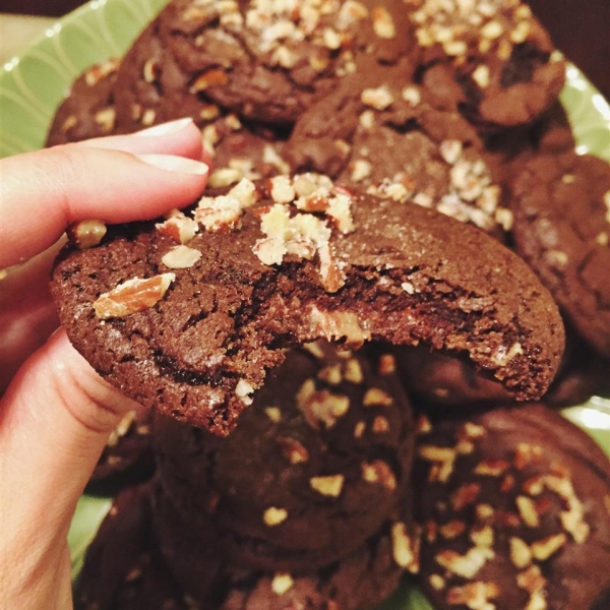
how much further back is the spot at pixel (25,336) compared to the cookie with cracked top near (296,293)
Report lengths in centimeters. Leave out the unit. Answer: 4.1
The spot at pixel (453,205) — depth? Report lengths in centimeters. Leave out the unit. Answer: 18.4
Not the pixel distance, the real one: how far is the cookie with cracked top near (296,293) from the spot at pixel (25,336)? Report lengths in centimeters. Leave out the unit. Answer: 6.7
